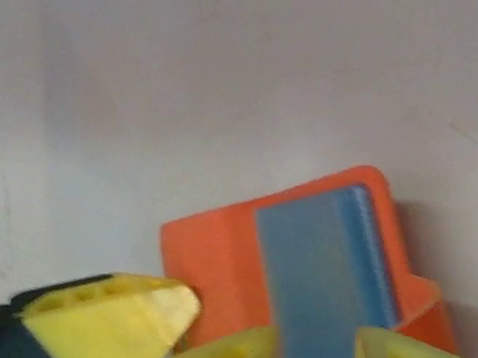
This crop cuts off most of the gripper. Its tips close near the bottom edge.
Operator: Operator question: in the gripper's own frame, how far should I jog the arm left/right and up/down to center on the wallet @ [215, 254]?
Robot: left: 0.040 m, down: 0.063 m
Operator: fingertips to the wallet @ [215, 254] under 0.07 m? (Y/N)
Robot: N
